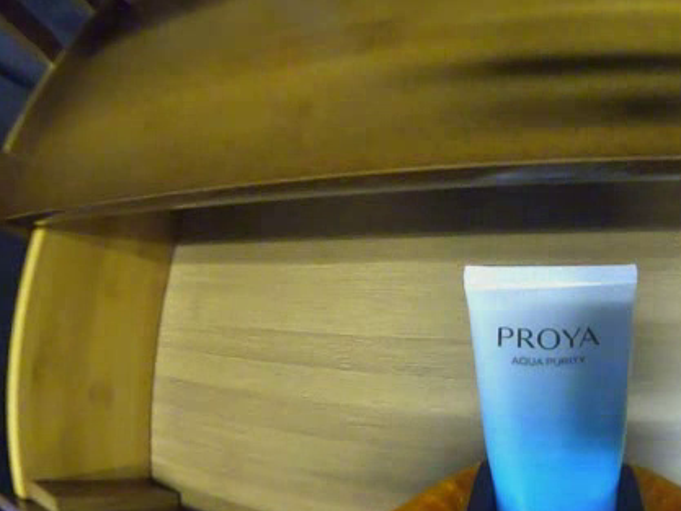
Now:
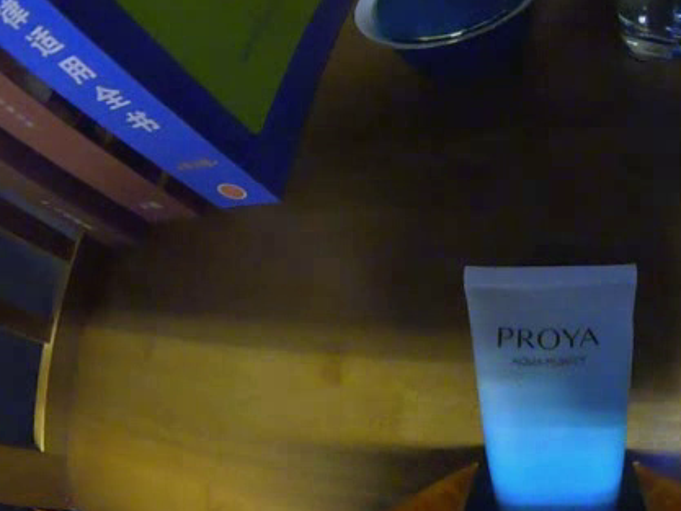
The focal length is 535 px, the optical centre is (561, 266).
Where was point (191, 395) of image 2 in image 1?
[179, 55]
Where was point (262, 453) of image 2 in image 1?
[227, 65]
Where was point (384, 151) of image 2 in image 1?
out of view
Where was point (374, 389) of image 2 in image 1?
out of view
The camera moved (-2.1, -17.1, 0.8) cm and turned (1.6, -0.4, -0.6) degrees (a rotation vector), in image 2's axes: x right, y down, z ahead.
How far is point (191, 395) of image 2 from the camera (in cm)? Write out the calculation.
Match in image 1: (179, 55)
Lens distortion: too large to triangulate
Estimated depth ≈ 17.9 cm
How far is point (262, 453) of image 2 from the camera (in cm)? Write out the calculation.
Match in image 1: (227, 65)
Lens distortion: too large to triangulate
Estimated depth ≈ 16.8 cm
